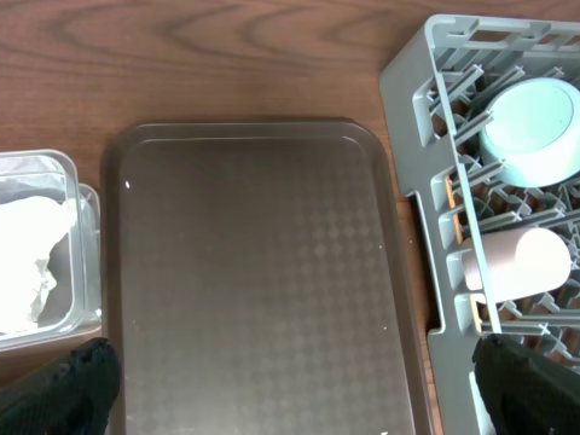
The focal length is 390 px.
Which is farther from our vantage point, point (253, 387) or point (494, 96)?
point (494, 96)

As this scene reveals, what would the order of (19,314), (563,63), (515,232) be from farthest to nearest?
(563,63)
(515,232)
(19,314)

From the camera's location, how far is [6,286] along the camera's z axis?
318mm

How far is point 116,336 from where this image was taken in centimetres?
35.2

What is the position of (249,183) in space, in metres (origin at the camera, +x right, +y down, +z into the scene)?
(-0.043, -0.037, 0.418)

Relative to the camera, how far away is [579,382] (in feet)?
0.218

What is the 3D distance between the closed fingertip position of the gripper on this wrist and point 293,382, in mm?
309

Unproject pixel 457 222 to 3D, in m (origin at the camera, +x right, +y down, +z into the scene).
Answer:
(0.159, 0.005, 0.370)

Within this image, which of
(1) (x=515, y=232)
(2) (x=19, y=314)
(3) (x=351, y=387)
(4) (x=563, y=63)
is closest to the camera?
(2) (x=19, y=314)

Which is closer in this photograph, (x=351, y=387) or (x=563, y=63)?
(x=351, y=387)

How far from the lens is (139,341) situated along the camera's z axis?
14.09 inches

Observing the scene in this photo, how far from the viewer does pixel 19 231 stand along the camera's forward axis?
0.329 m

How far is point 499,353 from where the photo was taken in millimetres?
85

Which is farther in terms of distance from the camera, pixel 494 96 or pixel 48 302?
pixel 494 96

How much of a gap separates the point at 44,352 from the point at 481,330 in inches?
15.23

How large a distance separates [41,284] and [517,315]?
47.5 centimetres

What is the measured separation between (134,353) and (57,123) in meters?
0.238

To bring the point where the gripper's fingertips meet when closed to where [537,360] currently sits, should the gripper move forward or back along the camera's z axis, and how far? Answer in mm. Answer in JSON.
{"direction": "back", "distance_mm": 20}

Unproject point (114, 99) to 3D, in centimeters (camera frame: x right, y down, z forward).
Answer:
(-18.3, -12.3, 41.0)

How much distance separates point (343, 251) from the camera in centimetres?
42.1

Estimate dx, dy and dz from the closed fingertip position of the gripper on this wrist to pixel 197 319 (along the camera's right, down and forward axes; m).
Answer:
(-0.088, 0.063, 0.278)

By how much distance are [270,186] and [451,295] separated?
21.3cm

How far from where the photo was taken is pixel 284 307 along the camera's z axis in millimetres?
393

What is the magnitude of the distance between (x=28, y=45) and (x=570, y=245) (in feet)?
2.113

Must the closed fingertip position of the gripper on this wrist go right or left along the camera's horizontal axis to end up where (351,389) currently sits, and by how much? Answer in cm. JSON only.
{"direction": "right", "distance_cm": 6.0}

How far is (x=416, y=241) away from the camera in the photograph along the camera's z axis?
1.444 feet

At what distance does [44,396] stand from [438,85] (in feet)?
1.293
